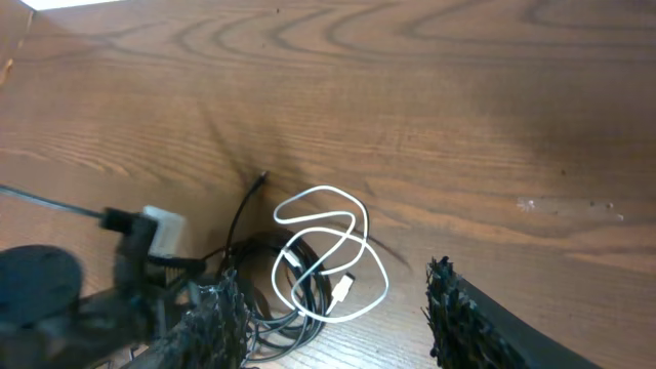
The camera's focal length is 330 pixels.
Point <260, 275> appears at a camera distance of 40.5 cm.
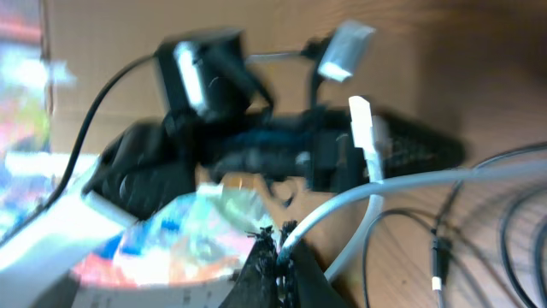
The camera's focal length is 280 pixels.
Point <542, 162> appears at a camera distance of 20.1 cm.
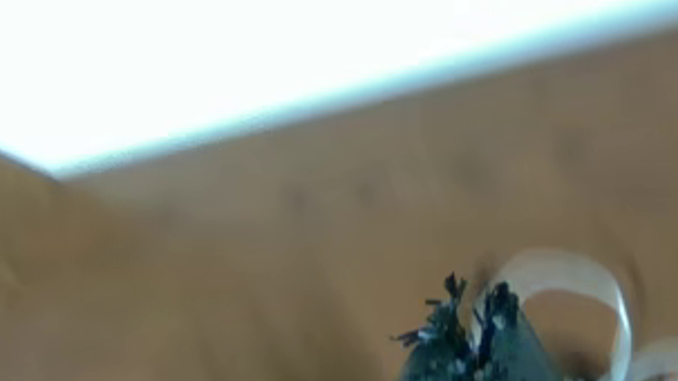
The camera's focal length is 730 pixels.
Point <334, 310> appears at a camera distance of 57.7 cm.
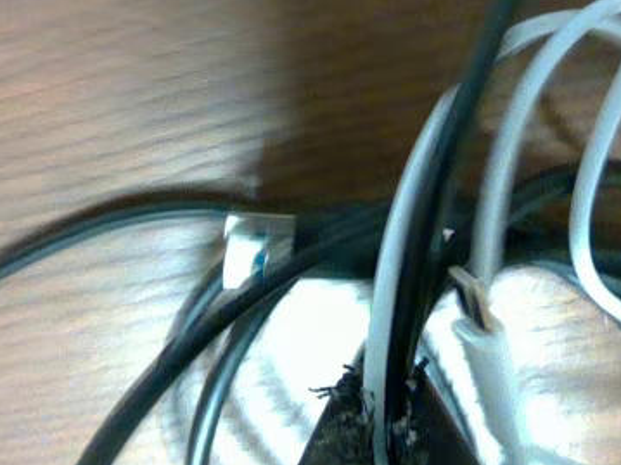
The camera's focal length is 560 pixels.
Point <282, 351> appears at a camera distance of 13.2 cm.
